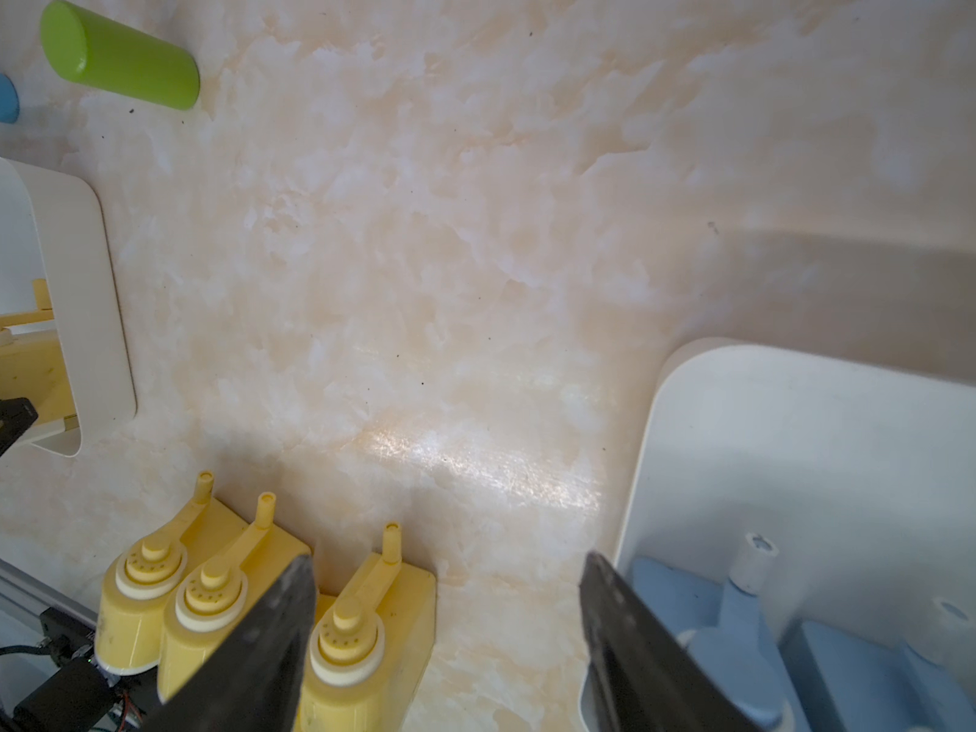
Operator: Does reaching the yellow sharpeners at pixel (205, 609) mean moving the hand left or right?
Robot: left
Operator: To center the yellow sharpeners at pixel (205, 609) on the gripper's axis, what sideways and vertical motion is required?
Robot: 5.0 in left, then 4.7 in down
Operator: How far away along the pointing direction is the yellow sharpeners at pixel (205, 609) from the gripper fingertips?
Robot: 2.8 in
